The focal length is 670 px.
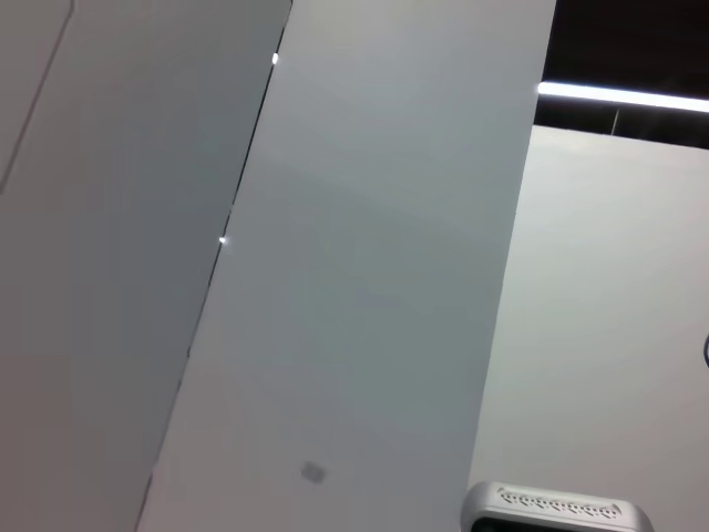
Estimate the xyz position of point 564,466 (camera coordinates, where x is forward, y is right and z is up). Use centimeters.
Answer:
(260.9, 83.2, -75.4)

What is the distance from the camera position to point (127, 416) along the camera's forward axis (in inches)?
30.17

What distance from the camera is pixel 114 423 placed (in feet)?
2.433

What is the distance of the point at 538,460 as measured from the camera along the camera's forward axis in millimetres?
2609

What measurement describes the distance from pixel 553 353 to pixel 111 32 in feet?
7.953

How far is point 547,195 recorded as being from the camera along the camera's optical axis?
9.707 ft

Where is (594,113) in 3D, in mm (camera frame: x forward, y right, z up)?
(3990, 1448, 916)

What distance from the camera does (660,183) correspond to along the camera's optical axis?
2987 mm

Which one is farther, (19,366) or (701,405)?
(701,405)

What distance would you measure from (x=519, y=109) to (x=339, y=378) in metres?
0.474

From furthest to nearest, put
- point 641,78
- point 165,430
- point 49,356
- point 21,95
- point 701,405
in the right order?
point 641,78
point 701,405
point 165,430
point 49,356
point 21,95

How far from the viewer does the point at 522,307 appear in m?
2.784

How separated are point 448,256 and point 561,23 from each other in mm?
3094

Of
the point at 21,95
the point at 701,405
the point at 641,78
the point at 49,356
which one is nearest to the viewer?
the point at 21,95

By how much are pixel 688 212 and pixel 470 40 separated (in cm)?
232.8

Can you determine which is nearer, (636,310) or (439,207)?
(439,207)

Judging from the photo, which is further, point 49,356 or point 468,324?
point 468,324

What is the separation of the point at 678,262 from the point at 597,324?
18.22 inches

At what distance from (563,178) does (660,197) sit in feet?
1.388

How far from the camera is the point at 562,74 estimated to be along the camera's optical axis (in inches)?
155.73

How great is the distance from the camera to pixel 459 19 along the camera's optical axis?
1019 mm

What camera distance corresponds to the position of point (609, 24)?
3.521 metres

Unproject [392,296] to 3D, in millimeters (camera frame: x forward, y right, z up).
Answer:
(926, 63, -37)
